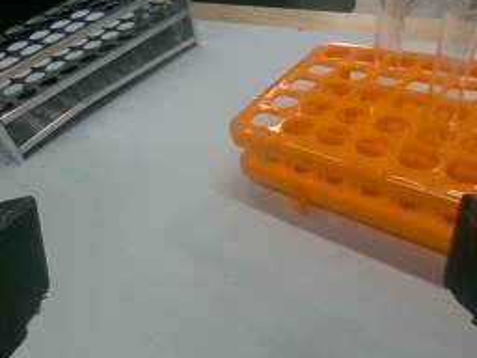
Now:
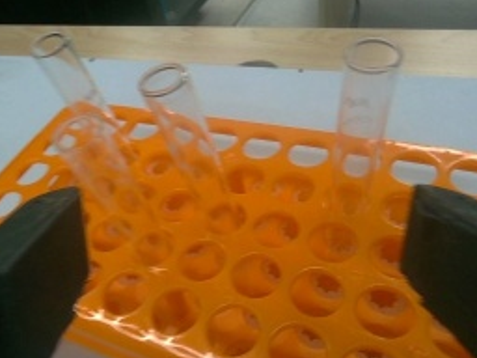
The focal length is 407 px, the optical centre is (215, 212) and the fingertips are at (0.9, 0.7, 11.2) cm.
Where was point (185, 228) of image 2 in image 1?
[461, 126]
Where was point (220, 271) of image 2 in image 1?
out of view
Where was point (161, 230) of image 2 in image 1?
[440, 126]
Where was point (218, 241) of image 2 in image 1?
out of view
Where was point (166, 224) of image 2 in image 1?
[442, 123]
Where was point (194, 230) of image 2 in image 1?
[470, 127]
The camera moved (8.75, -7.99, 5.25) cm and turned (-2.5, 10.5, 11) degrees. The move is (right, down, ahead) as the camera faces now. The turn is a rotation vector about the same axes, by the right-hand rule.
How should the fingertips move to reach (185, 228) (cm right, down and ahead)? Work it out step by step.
Match in image 1: (461, 126)
Lens distortion: small
With the camera's turn undone = (461, 126) rotated by (2.5, -10.5, -11) degrees = (351, 80)
Parallax in x = 351 - 185 = 166 px
Pixels from centre = 351 - 215 = 136 px
Depth = (focal length · move right - pixels from centre · move ahead) / parallax = (407 · 8.75 - 136 · 5.25) / 166 = (3561.25 - 714) / 166 = 2847.25 / 166 = 17.2 cm
Right of the camera = (x - centre x) · depth / focal length = (185 - 215) · 17.2 / 407 = -1.3 cm
Down from the camera = (y - centre y) · depth / focal length = (228 - 212) · 17.2 / 407 = 0.7 cm
Offset = (right, down, depth) - fingertips = (-1.3, 0.7, 17.2) - (0.9, 0.7, 11.2) = (-2.2, 0.0, 6.0) cm
Is that point where the fingertips would close? no
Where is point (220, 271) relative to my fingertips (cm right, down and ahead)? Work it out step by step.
Match in image 1: out of view, so can't triangulate
Depth by eye ≈ 15.3 cm
Right of the camera = (x - centre x) · depth / focal length = (220 - 215) · 15.3 / 407 = 0.2 cm
Down from the camera = (y - centre y) · depth / focal length = (271 - 212) · 15.3 / 407 = 2.2 cm
Offset = (right, down, depth) - fingertips = (0.2, 2.2, 15.3) - (0.9, 0.7, 11.2) = (-0.7, 1.5, 4.1) cm
Is that point where the fingertips would close? no
